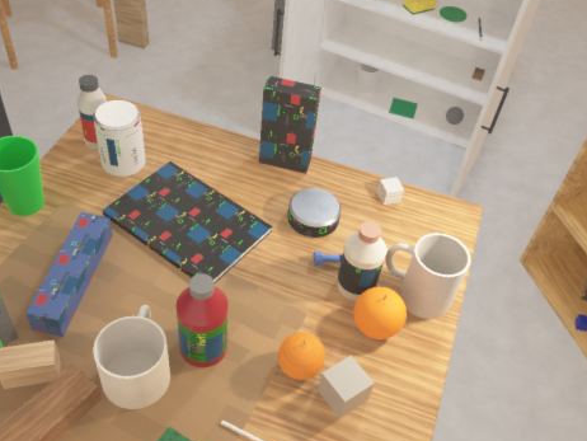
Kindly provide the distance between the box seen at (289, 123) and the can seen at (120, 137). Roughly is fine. Looks like 27 centimetres.
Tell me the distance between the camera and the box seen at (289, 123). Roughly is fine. Looks like 110 centimetres.
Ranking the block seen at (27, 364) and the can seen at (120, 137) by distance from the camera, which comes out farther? The can is farther.
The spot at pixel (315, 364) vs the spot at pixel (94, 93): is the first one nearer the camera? yes
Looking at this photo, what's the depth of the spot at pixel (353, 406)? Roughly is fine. Looks like 87 centimetres.
